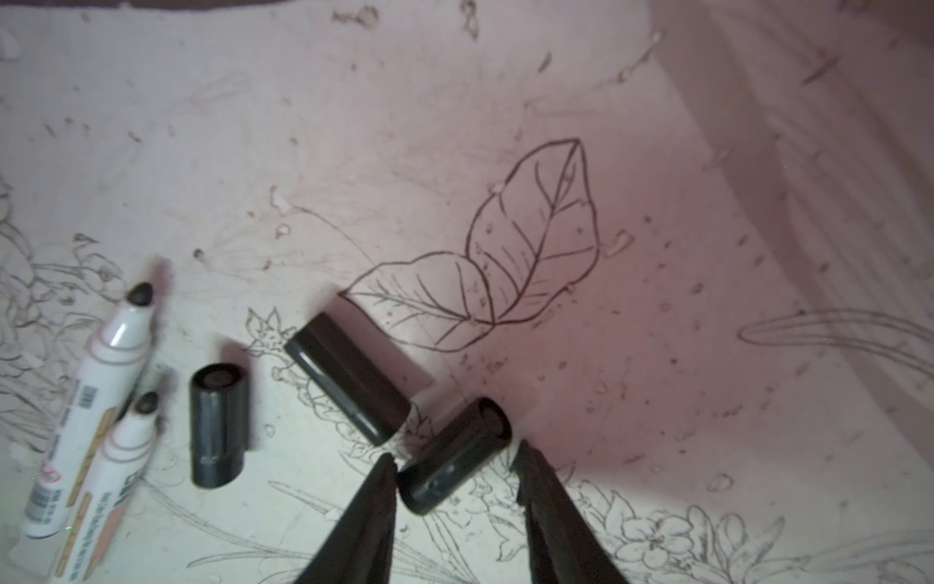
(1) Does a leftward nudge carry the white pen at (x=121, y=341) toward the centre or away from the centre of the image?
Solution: Away from the centre.
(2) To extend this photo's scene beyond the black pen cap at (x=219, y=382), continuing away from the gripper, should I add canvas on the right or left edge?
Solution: Left.
